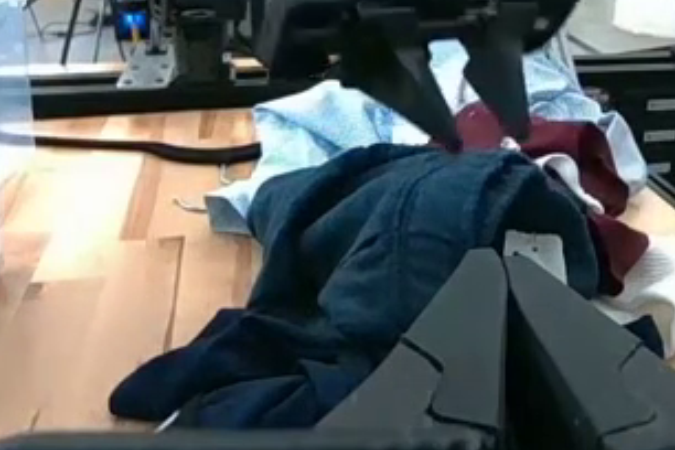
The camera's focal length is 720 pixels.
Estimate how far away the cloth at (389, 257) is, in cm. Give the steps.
Real size ≈ 23.1 cm
Edges: (126, 378), (553, 182)
Apparent size = √((553 - 126)² + (378 - 182)²) = 470 px
Depth = focal length · real size / apparent size = 720 · 23.1 / 470 = 35.4 cm
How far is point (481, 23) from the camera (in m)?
0.403
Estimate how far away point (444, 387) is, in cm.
6.6
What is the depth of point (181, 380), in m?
0.341
